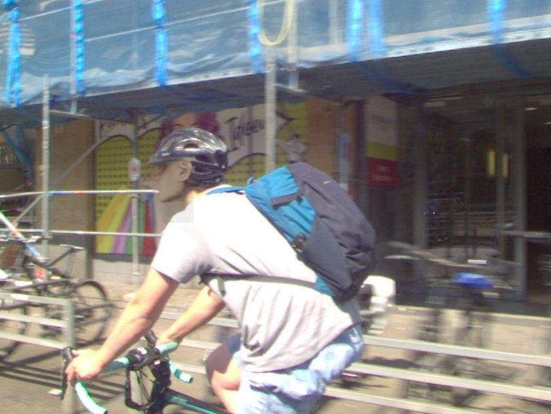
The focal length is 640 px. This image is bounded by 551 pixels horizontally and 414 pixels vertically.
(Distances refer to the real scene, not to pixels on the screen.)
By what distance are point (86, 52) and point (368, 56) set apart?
3.59 metres

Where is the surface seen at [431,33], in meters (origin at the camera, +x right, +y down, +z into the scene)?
(1.34, -1.44, 5.59)

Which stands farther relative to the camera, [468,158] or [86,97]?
[468,158]

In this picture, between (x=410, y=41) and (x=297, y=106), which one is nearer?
(x=410, y=41)

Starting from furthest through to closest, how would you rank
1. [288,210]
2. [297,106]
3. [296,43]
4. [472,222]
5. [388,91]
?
[472,222] > [297,106] > [388,91] > [296,43] > [288,210]

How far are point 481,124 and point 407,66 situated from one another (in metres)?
6.80

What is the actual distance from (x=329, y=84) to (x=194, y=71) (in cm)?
144

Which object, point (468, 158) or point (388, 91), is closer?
point (388, 91)

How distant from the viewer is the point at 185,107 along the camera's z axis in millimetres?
8368

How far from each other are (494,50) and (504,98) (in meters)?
3.18

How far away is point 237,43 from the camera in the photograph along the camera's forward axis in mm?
6479

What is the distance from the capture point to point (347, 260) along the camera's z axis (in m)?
2.24

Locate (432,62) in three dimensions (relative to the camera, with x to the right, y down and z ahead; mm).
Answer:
(1405, -1249, 5843)

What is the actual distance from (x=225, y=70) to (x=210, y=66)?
165 mm

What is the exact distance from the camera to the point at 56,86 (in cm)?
787

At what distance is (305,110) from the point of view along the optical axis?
8.54 meters

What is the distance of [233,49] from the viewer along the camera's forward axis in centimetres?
649

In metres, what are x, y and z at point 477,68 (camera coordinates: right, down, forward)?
(1.87, -1.24, 6.07)

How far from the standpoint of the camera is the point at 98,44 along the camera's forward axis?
7.50m

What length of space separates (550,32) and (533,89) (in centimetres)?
332

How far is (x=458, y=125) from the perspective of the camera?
12252 mm

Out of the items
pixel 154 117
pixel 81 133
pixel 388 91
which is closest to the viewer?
pixel 388 91

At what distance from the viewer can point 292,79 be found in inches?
243
